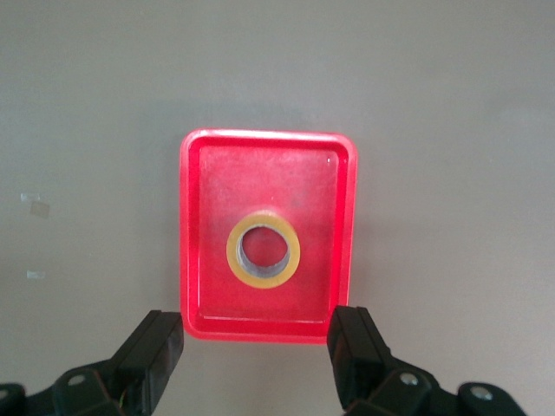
### how far is point 113,256 from point 143,367 in real life
(a) 0.180 m
(b) 0.461 m
(c) 0.288 m
b

### At what distance from the camera does point 113,256 appear?
(a) 0.364 m
(b) 0.554 m
b

### From this vantage point, how far off is point 143,367?
(a) 0.146 m
(b) 0.101 m
a

### Taking 0.7 m as the threshold, is point 252,84 beyond it from the camera?
(a) Yes
(b) No
b

### Please compute the straight-line distance between point 277,359 and point 438,252.
(a) 0.488 m
(b) 0.215 m
(c) 0.324 m
(d) 0.736 m
c

### distance camera point 394,23
(a) 0.502 m
(b) 0.182 m
(c) 0.255 m
(d) 0.358 m
a

